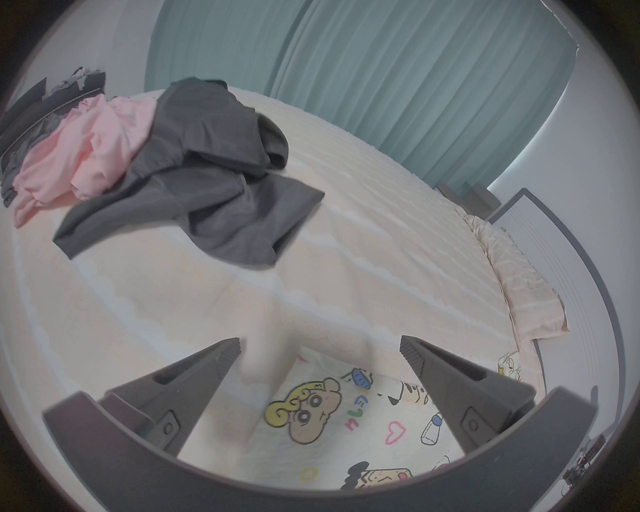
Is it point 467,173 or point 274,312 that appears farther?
point 467,173

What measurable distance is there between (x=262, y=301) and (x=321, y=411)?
90 millimetres

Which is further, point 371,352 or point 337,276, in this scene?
point 337,276

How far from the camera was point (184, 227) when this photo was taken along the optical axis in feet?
0.421

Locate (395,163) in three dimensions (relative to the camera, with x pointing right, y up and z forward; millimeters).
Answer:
(389, 471, 771)

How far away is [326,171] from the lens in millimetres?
318

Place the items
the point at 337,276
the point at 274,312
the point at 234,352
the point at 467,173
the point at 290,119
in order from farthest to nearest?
the point at 467,173, the point at 290,119, the point at 337,276, the point at 274,312, the point at 234,352

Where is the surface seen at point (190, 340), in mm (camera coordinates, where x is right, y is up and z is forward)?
(-83, -55, 89)

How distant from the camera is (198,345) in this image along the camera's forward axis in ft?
0.293

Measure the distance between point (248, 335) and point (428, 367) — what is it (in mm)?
108

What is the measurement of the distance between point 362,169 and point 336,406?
48.7 centimetres

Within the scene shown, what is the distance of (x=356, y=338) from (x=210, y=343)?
0.113m

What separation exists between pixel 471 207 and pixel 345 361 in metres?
1.542

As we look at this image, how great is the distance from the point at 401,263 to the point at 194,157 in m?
0.292

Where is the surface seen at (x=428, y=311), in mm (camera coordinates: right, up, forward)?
(145, -74, 198)

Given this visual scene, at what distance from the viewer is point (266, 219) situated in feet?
0.445

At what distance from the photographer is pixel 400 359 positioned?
0.462 feet

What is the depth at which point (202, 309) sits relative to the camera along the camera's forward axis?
10.4 cm

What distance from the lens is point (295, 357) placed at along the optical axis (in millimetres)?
111

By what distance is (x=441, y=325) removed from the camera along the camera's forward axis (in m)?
0.194

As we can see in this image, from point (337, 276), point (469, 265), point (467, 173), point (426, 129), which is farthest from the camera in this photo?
point (467, 173)

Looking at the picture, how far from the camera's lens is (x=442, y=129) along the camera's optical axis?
82.6cm

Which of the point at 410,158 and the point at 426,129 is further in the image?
the point at 410,158
